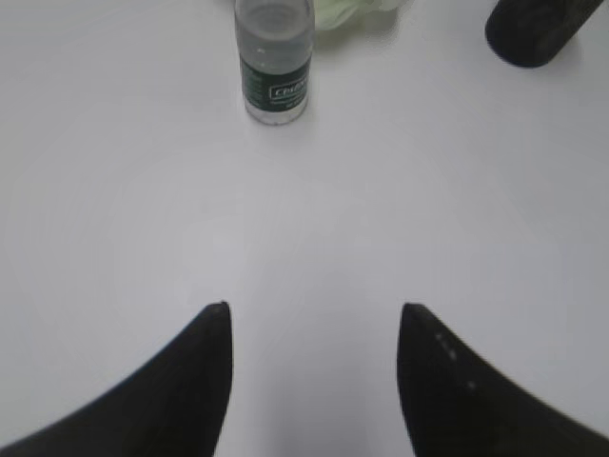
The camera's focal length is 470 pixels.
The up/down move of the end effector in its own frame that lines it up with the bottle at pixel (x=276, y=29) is 0.077 metres up.
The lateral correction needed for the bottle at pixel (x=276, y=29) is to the left.
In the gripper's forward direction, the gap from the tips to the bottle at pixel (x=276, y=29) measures 0.253 metres.
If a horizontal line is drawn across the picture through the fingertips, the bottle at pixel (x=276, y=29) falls above it.
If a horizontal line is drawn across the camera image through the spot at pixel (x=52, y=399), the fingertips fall above it.
